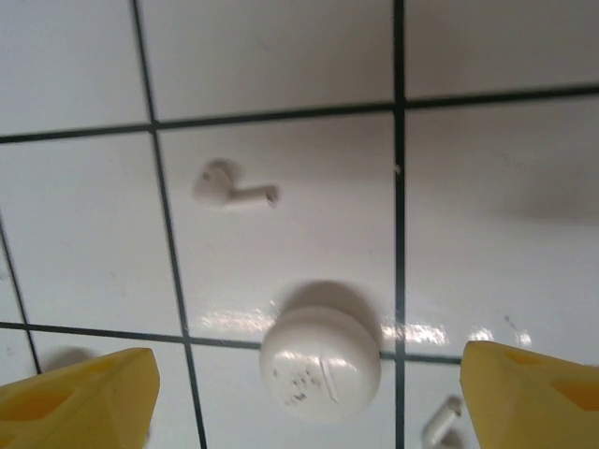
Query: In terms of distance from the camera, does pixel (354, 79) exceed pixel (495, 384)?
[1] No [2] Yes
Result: [2]
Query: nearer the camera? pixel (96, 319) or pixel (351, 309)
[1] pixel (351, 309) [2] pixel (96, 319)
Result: [1]
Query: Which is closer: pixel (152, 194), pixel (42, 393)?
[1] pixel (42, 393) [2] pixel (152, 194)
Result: [1]
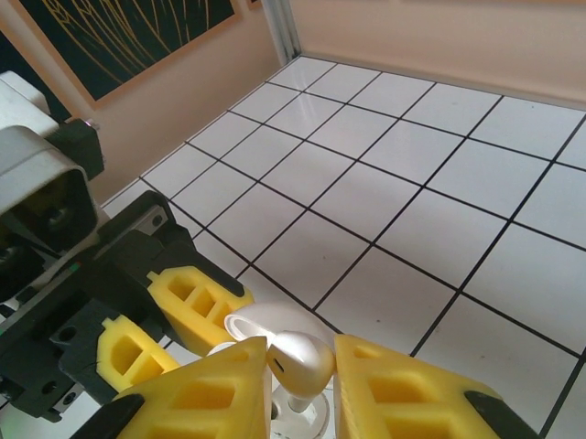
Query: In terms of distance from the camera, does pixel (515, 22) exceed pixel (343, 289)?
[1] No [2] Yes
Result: [2]
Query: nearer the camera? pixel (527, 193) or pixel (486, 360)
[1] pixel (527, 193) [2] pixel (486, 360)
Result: [2]
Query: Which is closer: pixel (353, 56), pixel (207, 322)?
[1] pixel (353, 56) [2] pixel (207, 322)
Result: [2]
